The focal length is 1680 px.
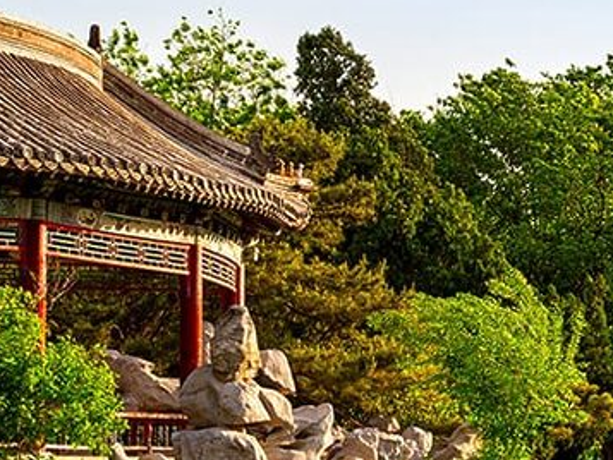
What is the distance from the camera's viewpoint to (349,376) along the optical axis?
1212 inches

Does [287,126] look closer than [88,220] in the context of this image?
No

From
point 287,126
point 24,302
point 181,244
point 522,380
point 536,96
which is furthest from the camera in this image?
point 536,96

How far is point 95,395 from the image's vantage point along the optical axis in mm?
16817

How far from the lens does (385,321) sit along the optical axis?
1177 inches

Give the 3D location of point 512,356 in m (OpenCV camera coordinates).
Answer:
(3.28, 2.01, 27.00)

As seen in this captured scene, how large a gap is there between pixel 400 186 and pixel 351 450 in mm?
17681

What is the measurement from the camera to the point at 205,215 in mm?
21451

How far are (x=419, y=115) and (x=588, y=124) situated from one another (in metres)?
8.99

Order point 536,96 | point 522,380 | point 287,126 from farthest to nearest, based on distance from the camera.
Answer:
point 536,96 → point 287,126 → point 522,380

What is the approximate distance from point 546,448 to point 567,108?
11607 millimetres

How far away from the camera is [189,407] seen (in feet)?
63.3

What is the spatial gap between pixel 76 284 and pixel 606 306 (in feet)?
52.4

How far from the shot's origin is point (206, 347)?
66.5ft

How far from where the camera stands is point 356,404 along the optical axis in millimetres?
30809

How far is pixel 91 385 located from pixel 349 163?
20.1m

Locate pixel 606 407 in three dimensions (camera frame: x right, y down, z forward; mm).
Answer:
(5883, 3486, 33260)

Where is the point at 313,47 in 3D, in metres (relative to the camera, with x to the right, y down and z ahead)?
(0.17, -4.57, 42.12)

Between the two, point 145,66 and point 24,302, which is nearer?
point 24,302

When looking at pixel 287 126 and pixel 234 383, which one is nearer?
pixel 234 383

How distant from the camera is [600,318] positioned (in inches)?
1459

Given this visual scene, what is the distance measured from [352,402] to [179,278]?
9.29 metres

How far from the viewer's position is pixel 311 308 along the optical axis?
1236 inches
